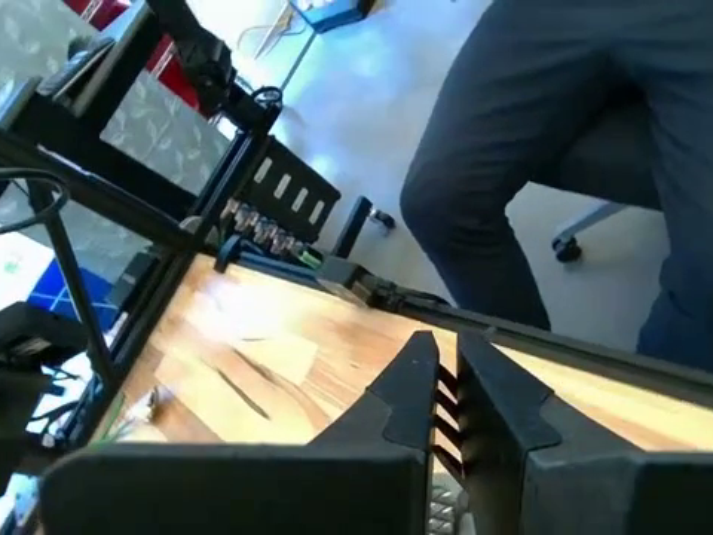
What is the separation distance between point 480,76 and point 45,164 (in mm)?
609

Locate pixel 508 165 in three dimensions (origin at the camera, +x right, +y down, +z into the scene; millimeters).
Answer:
(217, -144, 667)

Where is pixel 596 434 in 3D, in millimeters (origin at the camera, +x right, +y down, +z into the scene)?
(31, 22, 59)

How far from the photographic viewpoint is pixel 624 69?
0.534m

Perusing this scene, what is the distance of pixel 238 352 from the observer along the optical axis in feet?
2.107

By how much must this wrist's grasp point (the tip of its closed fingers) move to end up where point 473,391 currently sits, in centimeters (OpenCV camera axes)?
(-0.1, 0.1, -2.8)

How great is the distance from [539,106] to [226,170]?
21.94 inches

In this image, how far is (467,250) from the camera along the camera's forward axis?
777mm

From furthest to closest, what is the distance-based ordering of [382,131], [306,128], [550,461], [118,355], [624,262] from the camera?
[306,128] > [382,131] > [624,262] > [118,355] > [550,461]

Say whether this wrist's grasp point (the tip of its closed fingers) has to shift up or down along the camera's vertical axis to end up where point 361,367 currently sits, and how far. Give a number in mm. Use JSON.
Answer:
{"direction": "down", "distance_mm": 77}

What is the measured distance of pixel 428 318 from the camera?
437mm

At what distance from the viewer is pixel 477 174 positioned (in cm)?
68.3

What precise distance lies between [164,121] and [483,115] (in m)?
2.405

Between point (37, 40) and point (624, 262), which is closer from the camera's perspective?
point (624, 262)

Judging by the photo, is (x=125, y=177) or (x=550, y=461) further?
(x=125, y=177)

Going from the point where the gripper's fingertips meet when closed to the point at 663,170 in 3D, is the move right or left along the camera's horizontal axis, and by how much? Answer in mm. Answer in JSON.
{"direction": "right", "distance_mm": 323}

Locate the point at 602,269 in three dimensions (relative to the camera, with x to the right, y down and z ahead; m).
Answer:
(0.579, 0.005, 1.082)

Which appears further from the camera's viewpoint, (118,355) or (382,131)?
(382,131)

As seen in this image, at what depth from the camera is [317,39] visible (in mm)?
3338

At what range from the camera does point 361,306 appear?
506mm

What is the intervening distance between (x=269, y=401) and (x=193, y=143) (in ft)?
8.200

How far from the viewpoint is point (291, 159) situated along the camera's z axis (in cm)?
92.9

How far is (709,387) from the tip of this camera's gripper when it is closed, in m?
0.248

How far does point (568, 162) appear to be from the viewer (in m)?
0.659

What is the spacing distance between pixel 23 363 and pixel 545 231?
45.95 inches

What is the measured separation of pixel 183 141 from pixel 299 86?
844 mm

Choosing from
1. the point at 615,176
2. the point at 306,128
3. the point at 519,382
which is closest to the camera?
the point at 519,382
